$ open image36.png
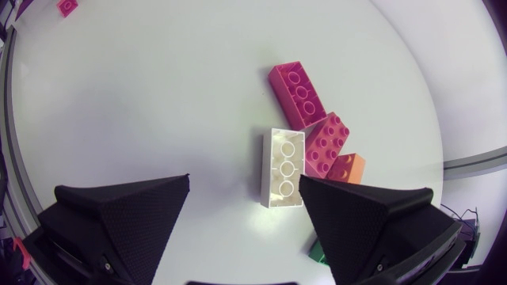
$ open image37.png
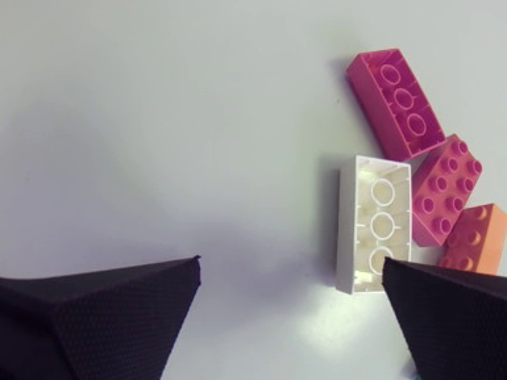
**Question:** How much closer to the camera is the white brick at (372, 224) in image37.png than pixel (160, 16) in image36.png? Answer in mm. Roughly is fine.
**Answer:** 30 millimetres

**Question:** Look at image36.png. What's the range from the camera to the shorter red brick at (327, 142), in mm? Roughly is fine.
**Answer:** about 152 millimetres

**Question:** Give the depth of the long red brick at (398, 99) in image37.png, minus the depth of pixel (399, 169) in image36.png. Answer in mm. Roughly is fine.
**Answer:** -69 millimetres

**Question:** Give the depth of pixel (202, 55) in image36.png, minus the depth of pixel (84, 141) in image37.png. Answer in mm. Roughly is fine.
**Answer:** 25 millimetres

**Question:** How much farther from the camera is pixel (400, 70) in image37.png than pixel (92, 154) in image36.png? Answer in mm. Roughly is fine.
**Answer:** 33 millimetres

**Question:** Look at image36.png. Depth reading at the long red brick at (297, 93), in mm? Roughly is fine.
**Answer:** about 156 millimetres

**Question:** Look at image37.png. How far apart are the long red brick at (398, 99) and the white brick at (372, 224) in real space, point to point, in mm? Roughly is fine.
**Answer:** about 73 millimetres

